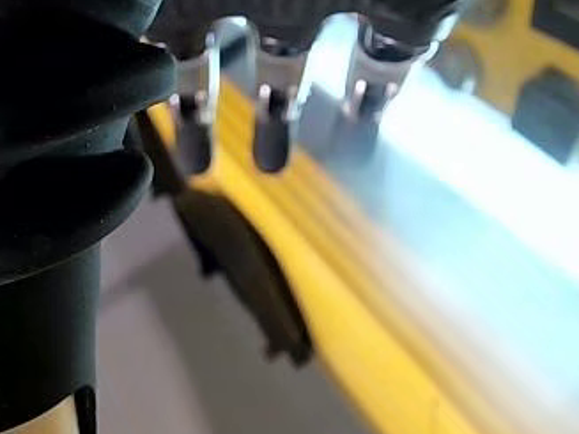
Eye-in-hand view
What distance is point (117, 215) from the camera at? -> ~7.2 cm
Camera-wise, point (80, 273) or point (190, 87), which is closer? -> point (80, 273)
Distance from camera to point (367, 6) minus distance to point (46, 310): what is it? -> ~4.8 cm
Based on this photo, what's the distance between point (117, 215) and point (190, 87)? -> ~11.2 cm
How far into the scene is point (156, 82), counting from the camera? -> ~6.8 cm
